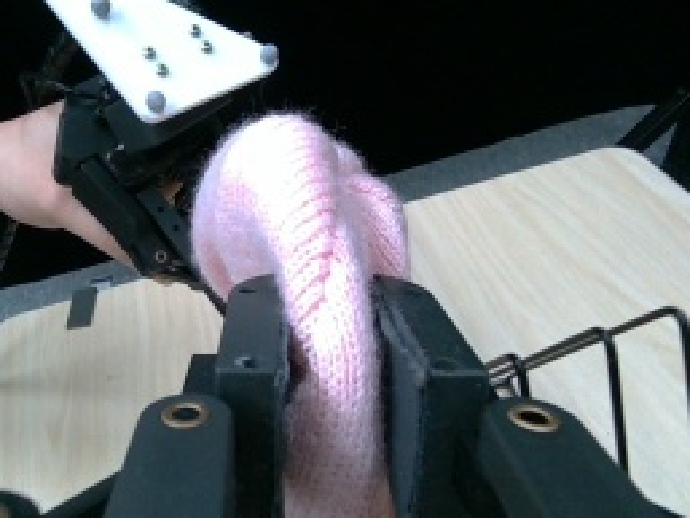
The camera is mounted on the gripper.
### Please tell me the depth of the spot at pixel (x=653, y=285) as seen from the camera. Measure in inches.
17.8 inches

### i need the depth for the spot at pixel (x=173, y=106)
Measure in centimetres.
19.0 centimetres

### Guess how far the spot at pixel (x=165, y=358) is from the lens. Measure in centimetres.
44.0 centimetres

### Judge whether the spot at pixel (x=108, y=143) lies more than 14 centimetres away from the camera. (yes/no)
yes

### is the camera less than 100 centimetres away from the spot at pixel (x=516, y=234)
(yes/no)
yes

